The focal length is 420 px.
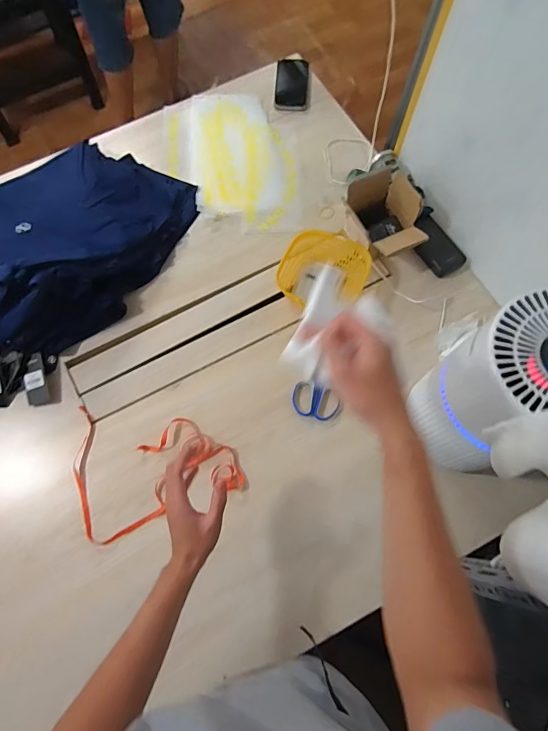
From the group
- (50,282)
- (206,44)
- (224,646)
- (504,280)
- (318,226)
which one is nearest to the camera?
(224,646)

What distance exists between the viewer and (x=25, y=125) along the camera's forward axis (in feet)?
6.347

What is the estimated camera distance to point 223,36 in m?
2.395

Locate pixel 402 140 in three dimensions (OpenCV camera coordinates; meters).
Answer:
(0.265, -0.467, 0.939)

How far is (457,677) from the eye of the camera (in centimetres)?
33.8

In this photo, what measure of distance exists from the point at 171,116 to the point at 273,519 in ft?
3.198

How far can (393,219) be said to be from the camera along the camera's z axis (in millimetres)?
925

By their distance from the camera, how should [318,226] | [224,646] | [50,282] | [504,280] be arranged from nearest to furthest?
1. [224,646]
2. [50,282]
3. [504,280]
4. [318,226]

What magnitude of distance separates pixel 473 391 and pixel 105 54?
1.886 metres

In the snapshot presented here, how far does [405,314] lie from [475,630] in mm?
644

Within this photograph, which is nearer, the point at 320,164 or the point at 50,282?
the point at 50,282

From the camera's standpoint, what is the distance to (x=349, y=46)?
2.183 m

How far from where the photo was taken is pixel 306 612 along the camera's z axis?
67.0cm

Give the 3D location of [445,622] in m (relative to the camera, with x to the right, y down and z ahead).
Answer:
(0.149, 0.225, 0.357)

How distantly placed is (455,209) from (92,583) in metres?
1.003

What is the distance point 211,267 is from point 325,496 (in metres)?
0.535

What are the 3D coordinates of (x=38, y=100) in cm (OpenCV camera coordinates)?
(-108.7, -121.0, 194.3)

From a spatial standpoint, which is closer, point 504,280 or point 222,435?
point 222,435

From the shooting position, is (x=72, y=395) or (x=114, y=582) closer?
(x=114, y=582)

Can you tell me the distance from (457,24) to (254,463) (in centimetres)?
77.5

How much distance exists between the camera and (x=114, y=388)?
0.812 meters

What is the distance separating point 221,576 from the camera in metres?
0.686

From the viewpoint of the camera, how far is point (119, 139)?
1.020 meters
